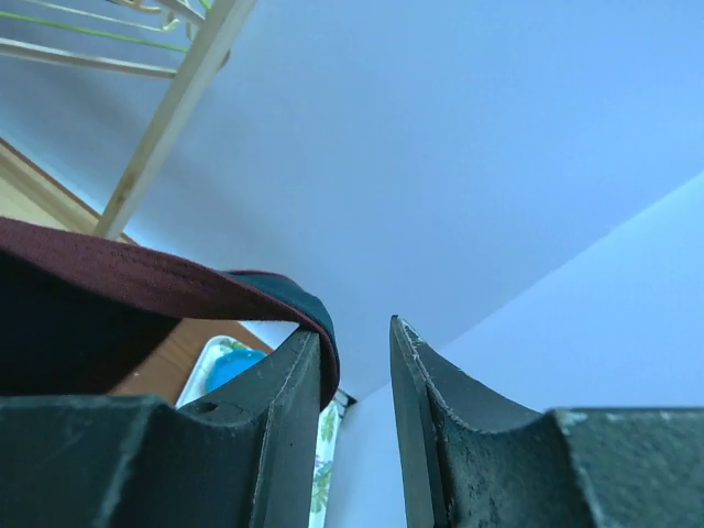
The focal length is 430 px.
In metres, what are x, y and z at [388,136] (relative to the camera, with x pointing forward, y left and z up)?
(0.684, -0.044, 0.212)

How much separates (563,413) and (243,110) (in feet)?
2.467

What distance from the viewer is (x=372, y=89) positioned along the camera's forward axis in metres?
0.654

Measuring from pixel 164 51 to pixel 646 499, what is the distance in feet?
2.659

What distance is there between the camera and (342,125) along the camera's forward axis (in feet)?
2.257

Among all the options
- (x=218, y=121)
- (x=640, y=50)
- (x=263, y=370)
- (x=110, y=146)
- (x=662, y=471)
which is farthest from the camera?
(x=110, y=146)

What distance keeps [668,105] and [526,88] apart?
0.194 meters

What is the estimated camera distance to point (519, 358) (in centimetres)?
66.7

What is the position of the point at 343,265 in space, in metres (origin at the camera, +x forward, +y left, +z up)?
(0.817, 0.032, 0.010)

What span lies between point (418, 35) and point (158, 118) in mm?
372

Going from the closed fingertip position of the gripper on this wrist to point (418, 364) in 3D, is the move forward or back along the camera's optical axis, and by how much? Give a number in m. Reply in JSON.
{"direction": "back", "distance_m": 0.053}

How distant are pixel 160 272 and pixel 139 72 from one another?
2.361 ft

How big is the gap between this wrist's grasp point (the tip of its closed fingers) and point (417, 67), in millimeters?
578

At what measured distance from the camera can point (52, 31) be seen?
0.691 metres

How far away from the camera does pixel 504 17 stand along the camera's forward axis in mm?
579

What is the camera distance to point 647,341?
0.513 metres

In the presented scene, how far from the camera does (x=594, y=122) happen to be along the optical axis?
62.2cm

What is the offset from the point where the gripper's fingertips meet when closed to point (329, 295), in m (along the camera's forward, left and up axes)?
(0.707, 0.060, -0.030)

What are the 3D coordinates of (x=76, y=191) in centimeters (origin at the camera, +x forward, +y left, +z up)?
(81.5, 54.1, 15.0)

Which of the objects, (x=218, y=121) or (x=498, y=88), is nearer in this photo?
(x=498, y=88)

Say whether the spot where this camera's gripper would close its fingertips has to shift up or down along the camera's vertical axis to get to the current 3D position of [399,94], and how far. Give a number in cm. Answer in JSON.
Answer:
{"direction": "up", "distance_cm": 28.4}

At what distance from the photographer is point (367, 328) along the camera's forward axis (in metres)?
0.880

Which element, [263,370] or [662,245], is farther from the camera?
[662,245]

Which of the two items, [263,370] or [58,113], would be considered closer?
[263,370]

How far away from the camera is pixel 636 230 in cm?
65.9

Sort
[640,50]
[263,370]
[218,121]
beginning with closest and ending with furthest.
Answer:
[263,370], [640,50], [218,121]

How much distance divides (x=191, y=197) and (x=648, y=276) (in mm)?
751
